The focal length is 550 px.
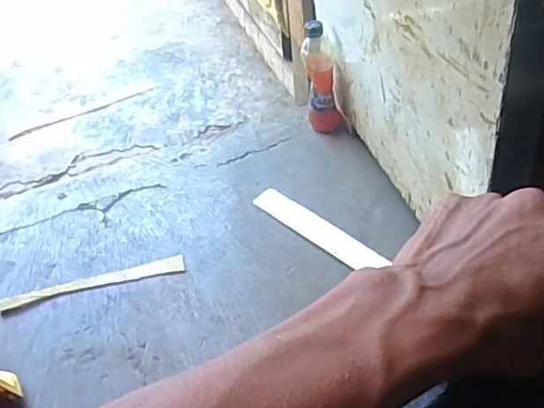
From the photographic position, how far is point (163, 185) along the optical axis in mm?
1031

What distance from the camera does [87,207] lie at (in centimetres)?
101.2

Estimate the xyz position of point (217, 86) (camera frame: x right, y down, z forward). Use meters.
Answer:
(-0.140, -0.303, 1.434)

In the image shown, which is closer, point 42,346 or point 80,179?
point 42,346

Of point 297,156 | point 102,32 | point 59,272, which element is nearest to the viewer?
point 59,272

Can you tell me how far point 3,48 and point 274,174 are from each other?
110.5cm

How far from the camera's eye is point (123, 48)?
1617 mm

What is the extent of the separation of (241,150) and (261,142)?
0.044m

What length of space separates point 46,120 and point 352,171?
2.723 feet

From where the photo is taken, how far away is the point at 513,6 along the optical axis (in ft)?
1.508

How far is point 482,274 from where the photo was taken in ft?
0.735

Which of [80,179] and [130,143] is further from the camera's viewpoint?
[130,143]

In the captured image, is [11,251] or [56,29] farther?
[56,29]

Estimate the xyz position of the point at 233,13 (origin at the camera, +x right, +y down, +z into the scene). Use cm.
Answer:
(-11.6, -57.4, 167.1)

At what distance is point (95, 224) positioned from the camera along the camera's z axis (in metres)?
0.985

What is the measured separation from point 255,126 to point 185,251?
1.099 feet

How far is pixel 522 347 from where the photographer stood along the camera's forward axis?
0.225m

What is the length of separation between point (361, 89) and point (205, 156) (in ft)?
1.101

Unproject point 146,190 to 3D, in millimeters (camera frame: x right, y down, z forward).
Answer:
(-230, -25, 1029)

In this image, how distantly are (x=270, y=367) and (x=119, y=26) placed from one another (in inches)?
66.94

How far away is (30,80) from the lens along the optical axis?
154.2cm

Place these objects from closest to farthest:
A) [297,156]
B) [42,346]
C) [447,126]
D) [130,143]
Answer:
[447,126], [42,346], [297,156], [130,143]

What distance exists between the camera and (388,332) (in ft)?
0.655
